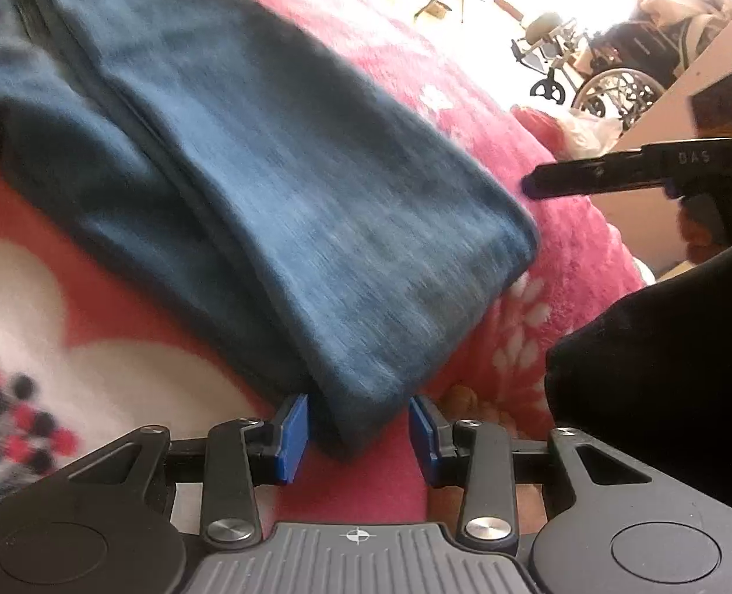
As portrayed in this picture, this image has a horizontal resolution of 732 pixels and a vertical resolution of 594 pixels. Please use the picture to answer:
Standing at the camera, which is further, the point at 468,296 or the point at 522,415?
the point at 522,415

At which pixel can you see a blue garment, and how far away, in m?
(242, 163), 0.200 m

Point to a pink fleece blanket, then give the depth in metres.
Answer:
[562,244], 0.297 metres

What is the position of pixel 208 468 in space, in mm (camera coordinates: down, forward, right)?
(34, 78, -31)

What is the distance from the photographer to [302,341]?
16.5 cm

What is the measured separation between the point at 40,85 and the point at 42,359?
0.149 metres

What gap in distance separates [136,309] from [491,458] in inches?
5.67

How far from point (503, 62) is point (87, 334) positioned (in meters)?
2.239

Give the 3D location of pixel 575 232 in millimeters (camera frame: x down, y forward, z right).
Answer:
(-50, 312, 164)

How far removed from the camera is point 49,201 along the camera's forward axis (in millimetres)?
153

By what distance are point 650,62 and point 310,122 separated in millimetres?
1549

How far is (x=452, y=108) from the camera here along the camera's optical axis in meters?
0.325

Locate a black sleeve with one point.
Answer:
(708, 361)

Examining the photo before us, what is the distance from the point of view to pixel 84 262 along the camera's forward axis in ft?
0.515

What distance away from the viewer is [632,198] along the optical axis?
1.105 m

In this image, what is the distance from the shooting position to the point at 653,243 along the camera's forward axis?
1.034 metres

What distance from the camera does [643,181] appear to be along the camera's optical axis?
198 mm

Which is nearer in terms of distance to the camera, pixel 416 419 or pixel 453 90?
pixel 416 419

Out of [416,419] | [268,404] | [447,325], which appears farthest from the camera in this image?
[447,325]

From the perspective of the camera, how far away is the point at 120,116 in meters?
0.183
